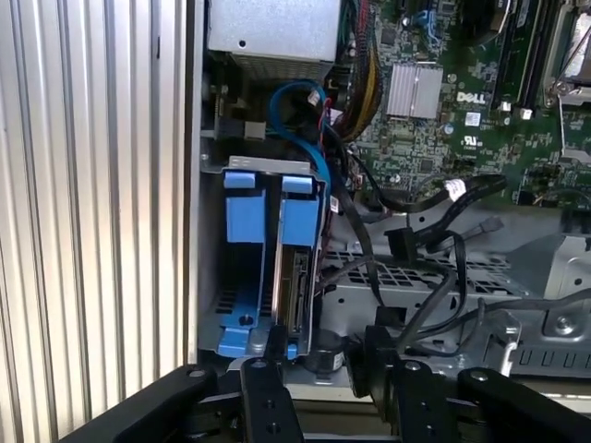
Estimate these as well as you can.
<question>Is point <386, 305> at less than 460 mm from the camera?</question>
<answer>yes</answer>
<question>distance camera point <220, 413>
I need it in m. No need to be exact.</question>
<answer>roughly 0.10 m</answer>
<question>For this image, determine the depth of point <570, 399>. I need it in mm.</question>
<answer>roughly 285 mm</answer>
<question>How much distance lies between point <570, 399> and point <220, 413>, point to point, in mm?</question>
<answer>roughly 312 mm</answer>
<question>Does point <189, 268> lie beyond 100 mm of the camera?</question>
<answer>yes</answer>
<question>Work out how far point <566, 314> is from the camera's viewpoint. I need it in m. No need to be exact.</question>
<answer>roughly 0.29 m</answer>
